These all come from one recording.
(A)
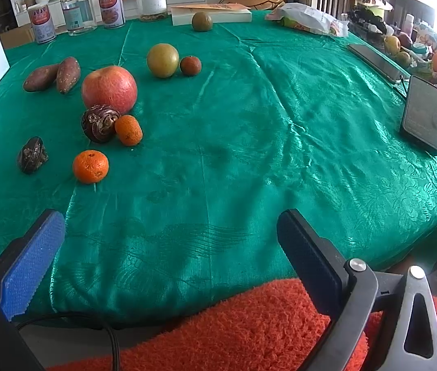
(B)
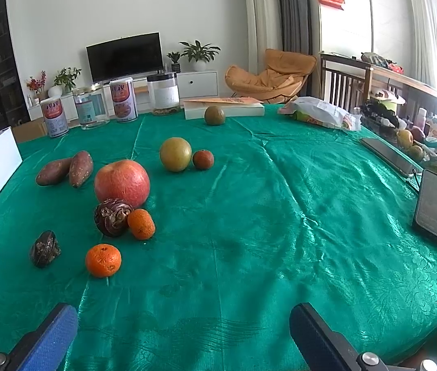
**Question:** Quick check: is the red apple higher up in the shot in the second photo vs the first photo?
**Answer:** no

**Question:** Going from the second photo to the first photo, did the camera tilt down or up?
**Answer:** down

